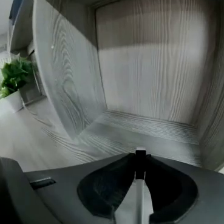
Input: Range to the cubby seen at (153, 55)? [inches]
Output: About 5.4in.
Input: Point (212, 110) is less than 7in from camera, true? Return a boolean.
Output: True
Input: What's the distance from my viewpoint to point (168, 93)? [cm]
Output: About 15.3cm.
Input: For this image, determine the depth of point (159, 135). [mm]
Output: About 159mm.
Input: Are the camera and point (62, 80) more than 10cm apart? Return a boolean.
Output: True
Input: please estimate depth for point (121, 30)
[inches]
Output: About 5.8in.
